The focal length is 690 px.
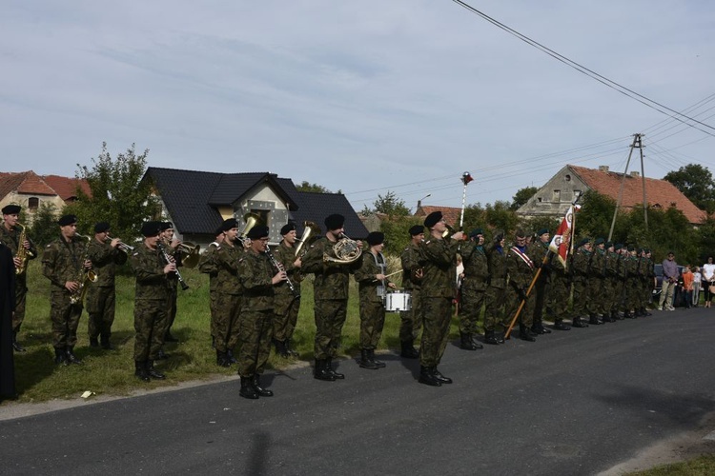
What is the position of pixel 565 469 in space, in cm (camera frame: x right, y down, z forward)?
(188, 210, 627)

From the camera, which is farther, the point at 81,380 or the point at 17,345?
the point at 17,345

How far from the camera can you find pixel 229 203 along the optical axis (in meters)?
40.5

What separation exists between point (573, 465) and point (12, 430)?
5.51 m

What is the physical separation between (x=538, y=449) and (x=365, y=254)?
4.88 m

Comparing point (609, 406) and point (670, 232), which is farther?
point (670, 232)

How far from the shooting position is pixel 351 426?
7.44m

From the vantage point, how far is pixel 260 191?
41.7 metres

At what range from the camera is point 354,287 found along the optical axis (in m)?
23.8

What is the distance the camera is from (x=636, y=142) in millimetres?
40594

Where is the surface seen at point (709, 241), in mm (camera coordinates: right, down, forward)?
(21071, 200, 41500)

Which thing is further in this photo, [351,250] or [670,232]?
[670,232]

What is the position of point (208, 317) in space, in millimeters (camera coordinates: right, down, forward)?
(-3426, 1828, 15930)

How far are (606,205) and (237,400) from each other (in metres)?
38.5

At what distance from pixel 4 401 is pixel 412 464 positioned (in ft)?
16.5

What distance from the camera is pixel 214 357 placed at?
1116 centimetres

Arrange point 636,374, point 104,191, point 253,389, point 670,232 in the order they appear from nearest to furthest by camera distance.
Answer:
point 253,389
point 636,374
point 104,191
point 670,232

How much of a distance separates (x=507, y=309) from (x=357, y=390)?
6277 millimetres

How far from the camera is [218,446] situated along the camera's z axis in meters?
6.61

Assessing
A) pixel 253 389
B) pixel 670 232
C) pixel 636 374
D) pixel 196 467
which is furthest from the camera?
pixel 670 232

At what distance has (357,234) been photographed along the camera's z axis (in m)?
46.6

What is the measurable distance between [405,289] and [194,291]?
10.5m

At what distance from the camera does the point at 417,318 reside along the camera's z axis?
480 inches
